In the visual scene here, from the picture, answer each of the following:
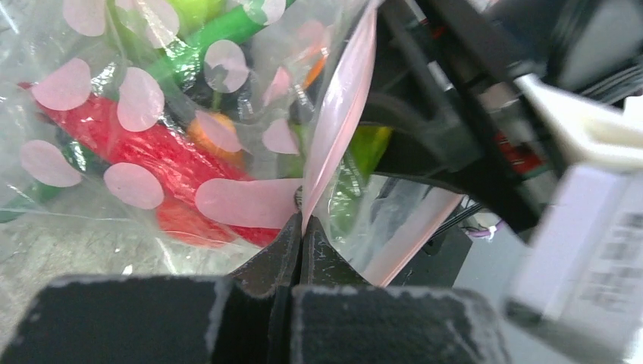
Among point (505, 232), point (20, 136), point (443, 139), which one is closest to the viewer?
point (443, 139)

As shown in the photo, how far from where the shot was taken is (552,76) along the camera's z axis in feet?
0.343

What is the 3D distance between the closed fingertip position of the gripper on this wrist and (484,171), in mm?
87

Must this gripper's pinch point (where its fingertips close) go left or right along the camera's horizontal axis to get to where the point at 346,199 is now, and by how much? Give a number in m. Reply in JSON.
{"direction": "right", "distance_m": 0.020}

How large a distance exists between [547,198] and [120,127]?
214mm

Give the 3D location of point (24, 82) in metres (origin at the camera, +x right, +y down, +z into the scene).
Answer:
(-0.177, -0.061, 0.193)

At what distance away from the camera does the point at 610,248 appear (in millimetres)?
64

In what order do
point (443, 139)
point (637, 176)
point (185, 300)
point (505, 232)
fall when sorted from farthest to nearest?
1. point (505, 232)
2. point (443, 139)
3. point (637, 176)
4. point (185, 300)

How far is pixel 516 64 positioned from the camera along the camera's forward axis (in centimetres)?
9.3

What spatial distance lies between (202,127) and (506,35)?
0.528 ft

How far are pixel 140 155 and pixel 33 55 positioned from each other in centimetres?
9.3

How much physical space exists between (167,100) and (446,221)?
0.932ft

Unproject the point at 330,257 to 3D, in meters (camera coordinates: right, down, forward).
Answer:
(0.003, 0.021, 0.094)

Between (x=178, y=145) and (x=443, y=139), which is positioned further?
(x=178, y=145)

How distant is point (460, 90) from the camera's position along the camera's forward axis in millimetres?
120

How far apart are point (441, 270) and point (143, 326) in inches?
13.64

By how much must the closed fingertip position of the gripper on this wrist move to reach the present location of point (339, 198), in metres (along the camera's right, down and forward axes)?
(0.016, -0.010, 0.027)

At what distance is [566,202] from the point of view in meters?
0.070

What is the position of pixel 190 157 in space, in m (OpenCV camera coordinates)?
(-0.078, -0.016, 0.195)

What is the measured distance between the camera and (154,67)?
0.191 m

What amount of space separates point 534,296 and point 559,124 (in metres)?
0.044

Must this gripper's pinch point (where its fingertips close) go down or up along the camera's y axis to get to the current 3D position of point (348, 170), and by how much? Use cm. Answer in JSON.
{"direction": "up", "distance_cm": 2.5}

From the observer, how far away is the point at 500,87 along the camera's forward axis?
9.4 cm

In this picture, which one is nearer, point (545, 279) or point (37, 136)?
point (545, 279)

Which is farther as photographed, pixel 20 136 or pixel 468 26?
pixel 20 136

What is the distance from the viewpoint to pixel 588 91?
10.6 cm

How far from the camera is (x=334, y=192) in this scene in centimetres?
17.5
